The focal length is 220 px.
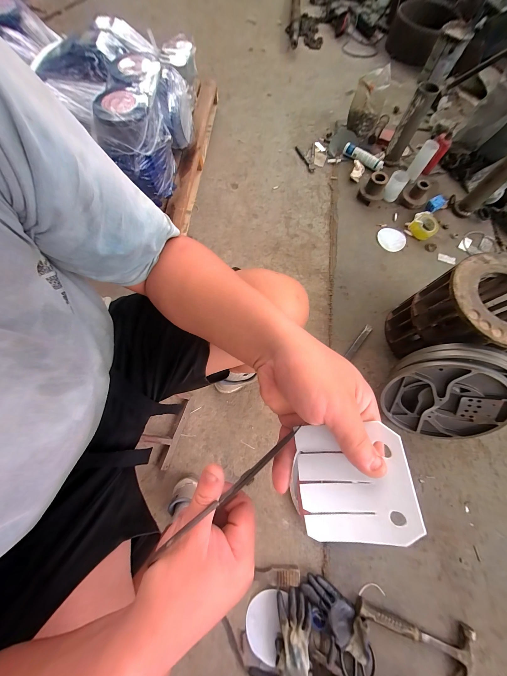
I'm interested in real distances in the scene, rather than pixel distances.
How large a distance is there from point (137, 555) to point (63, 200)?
54.4cm

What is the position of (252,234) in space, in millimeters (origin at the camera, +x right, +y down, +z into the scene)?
(-4, -501, 1072)

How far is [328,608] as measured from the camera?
0.64 m

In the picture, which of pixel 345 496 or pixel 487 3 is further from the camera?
pixel 487 3

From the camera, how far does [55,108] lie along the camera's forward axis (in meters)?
0.17

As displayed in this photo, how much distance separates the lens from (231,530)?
21.0 centimetres

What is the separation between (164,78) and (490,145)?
156.7 cm

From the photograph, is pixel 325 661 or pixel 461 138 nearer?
pixel 325 661

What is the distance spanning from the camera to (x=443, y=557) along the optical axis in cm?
72.4

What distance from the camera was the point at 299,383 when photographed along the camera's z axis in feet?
0.59

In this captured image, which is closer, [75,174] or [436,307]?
[75,174]

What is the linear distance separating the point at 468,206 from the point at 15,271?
65.41 inches

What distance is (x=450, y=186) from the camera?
119.0 centimetres

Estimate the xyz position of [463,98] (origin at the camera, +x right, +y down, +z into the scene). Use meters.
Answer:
(1.322, -1.506, 1.397)

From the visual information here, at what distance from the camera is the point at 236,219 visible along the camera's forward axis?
3.569 ft

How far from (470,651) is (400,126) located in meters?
1.97

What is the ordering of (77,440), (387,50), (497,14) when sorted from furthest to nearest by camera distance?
(387,50) → (497,14) → (77,440)

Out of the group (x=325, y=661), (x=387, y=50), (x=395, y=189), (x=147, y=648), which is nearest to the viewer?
(x=147, y=648)

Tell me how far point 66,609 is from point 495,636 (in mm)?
1205

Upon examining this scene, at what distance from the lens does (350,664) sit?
25.52 inches

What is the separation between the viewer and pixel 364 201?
1130mm

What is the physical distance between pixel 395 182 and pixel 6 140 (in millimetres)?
1389

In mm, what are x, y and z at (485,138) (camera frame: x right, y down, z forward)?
(1179, -1013, 1129)
